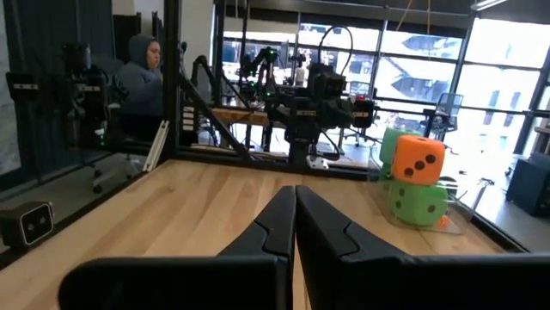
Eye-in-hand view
Give the 3D distance separating the surface at column 539, row 111 and the surface at column 459, row 111. (in feet) Tell me briefly.
Straight line: 3.6 ft.
Which is at a greater distance from the camera, the surface at column 77, row 162 or the surface at column 27, row 139? Tell me briefly.
The farther one is the surface at column 77, row 162.
Is distance camera to the surface at column 236, row 155 smaller than 5 ft? Reply YES or NO.
YES.
Estimate how far from the lens the surface at column 386, row 219 is. (in feet) Tell me briefly.
Looks like 1.8 ft.
how far the surface at column 77, row 162 from the surface at column 386, row 219
(in feet) Tell me briefly.
Close to 10.6 ft.
Camera distance of the surface at column 539, row 111 in feet? Tell me briefly.
It's about 11.2 ft away.
How far is the surface at column 459, row 111 from me, looking through this camera in feet? Tell me briefly.
The camera is 14.6 ft from the surface at column 459, row 111.
